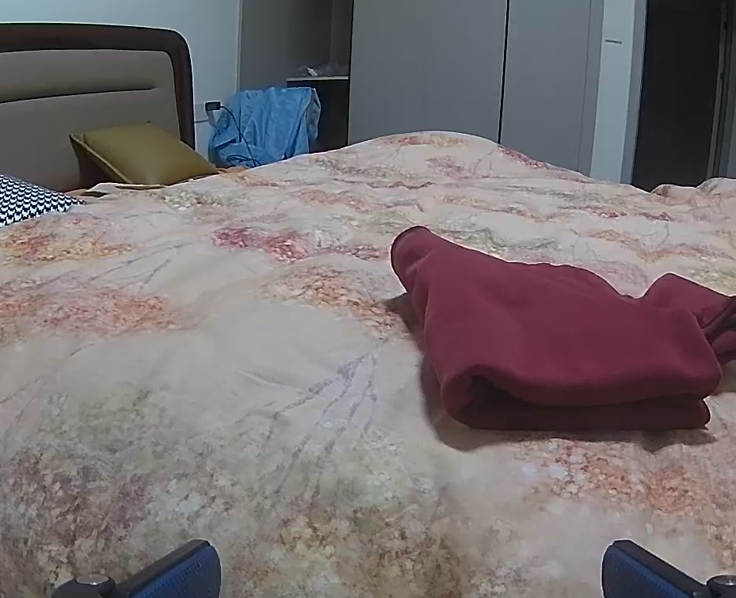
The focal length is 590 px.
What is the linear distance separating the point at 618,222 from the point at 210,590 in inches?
41.76

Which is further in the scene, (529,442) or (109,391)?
(109,391)

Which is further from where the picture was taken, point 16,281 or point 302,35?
point 302,35

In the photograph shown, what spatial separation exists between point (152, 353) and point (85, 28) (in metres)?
1.792

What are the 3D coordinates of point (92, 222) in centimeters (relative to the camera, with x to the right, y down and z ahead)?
(-40.7, -12.6, 81.1)

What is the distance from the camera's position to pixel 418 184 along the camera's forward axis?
1.369 metres

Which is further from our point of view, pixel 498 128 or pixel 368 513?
pixel 498 128

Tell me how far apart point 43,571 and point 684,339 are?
428mm

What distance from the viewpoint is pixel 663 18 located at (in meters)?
3.748

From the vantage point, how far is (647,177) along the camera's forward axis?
12.545 feet

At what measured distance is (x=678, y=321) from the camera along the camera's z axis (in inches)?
14.35

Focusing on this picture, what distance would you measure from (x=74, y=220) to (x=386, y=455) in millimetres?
714

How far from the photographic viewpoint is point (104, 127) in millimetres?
1793

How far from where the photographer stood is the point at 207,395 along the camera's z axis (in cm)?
35.4

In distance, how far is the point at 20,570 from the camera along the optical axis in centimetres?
28.7

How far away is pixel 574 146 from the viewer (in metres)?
2.858

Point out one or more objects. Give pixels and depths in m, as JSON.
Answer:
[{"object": "doorway", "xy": [688, 85], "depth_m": 3.845}, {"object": "dark red garment", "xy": [570, 338], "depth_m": 0.370}, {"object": "olive cushion", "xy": [139, 153], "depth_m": 1.733}, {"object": "floral quilt", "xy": [247, 365], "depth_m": 0.394}]

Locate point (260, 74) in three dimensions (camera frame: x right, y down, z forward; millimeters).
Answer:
(-594, -1244, 3055)
